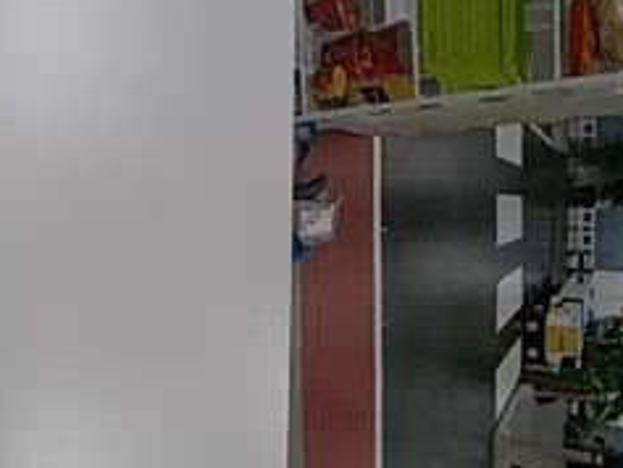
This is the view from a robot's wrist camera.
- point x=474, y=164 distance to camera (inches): 209
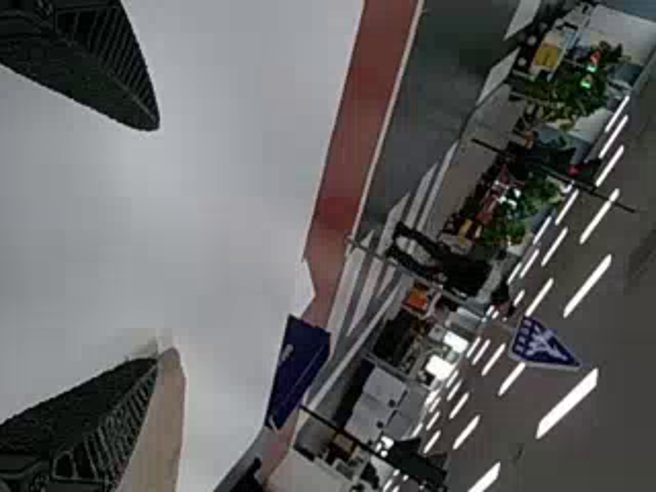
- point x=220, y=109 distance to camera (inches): 13
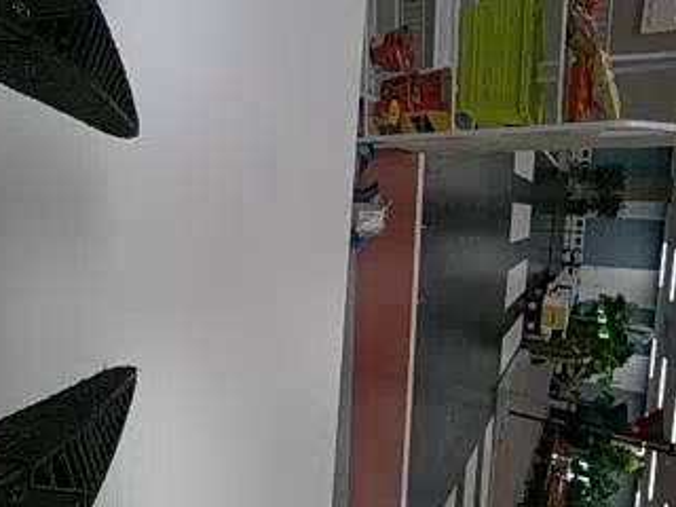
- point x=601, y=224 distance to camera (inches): 412
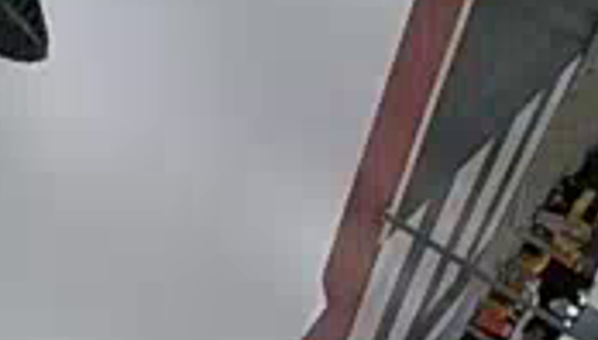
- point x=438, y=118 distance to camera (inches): 152
